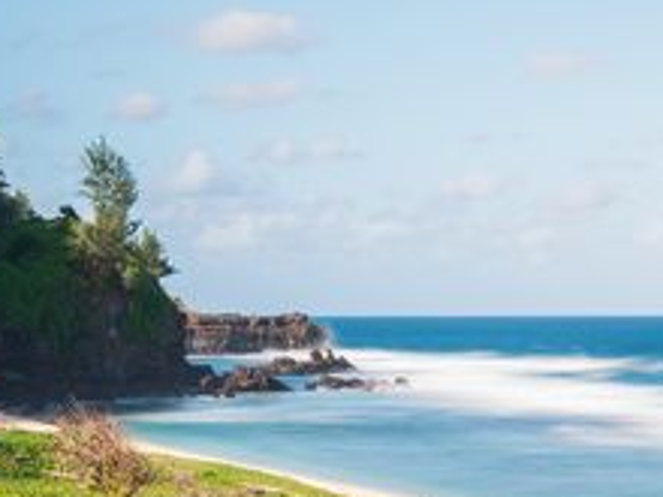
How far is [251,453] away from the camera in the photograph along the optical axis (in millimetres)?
72516

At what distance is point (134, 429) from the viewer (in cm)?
8173

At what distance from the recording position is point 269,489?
49535mm

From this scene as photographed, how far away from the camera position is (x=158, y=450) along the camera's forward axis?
68.9 metres

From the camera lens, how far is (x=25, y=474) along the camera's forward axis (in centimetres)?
4636

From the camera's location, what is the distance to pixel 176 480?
4568cm

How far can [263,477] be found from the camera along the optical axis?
180 feet

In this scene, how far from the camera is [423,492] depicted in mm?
59927
